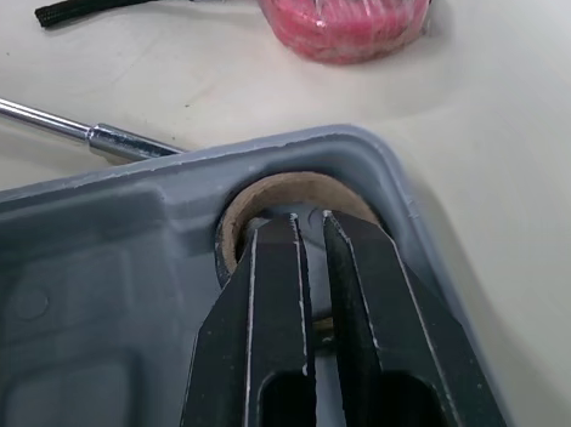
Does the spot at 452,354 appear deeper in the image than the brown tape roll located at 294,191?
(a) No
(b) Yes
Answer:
a
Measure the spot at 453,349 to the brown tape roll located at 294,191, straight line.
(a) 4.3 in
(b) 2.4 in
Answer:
b
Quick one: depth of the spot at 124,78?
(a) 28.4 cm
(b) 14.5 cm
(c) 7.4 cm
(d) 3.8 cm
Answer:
b
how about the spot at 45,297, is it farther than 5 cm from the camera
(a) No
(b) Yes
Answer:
b
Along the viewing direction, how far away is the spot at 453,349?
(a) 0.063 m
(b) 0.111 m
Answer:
a
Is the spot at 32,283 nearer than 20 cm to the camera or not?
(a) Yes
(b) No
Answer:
a
